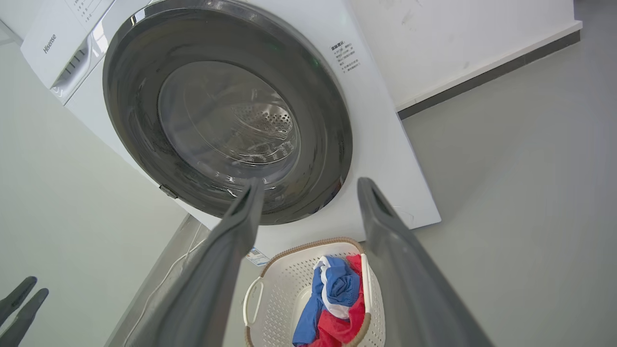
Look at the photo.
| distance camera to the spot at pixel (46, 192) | 36.3 inches. |
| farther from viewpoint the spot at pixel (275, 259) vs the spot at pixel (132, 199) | The spot at pixel (132, 199). |
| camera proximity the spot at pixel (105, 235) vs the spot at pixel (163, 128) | The spot at pixel (163, 128). |
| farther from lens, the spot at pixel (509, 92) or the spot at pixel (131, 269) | The spot at pixel (131, 269). |
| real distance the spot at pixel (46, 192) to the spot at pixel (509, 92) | 70.8 inches. |
